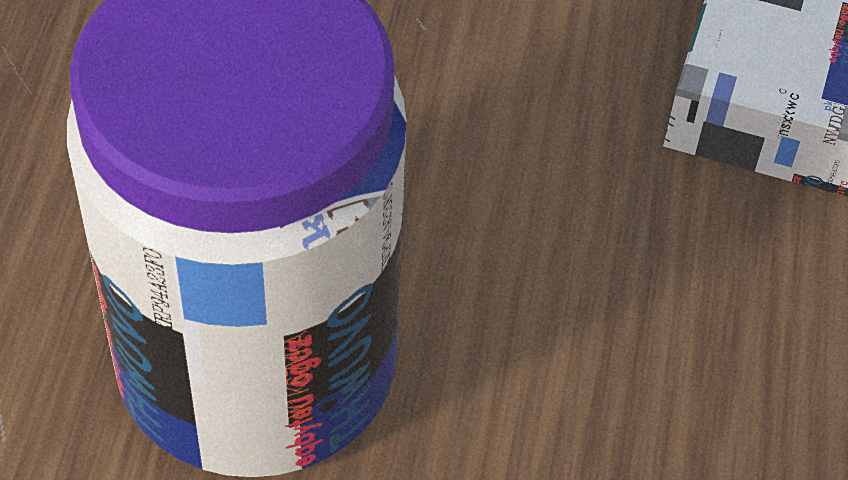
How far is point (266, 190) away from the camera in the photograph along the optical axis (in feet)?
1.21

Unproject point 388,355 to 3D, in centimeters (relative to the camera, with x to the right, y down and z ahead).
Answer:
(-0.9, 2.8, 45.9)

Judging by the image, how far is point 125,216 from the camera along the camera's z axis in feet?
1.26

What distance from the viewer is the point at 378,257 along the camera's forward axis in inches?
16.18

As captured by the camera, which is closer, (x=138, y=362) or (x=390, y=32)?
(x=138, y=362)

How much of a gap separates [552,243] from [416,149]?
0.159 ft

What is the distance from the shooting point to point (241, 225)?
375 mm

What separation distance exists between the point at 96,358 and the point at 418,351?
84 mm

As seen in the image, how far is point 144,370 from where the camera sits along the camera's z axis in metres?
0.43

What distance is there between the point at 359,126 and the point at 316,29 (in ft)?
0.09

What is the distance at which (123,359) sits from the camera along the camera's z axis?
0.44 meters

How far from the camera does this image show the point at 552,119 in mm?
535

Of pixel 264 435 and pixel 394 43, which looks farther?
pixel 394 43

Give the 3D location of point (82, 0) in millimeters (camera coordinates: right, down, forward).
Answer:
(-101, -71, 553)

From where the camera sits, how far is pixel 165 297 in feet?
1.30

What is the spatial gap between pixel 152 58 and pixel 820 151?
0.21 m

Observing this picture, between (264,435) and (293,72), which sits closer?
(293,72)
